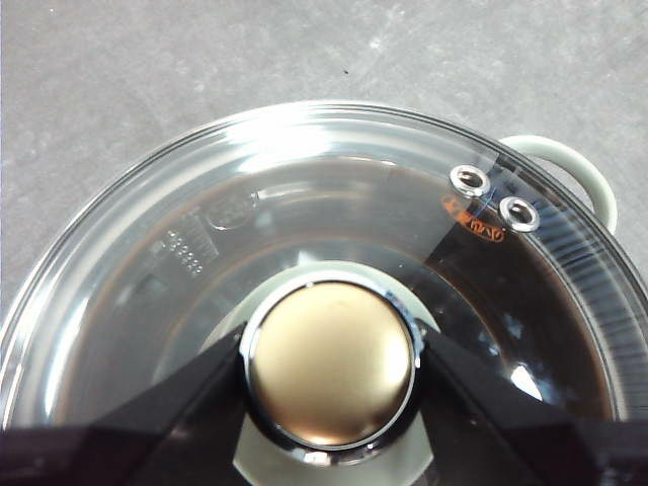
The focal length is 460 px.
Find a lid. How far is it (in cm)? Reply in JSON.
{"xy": [266, 191], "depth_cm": 19.8}
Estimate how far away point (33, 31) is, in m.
0.425
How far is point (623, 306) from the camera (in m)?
0.170
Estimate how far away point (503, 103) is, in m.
0.383
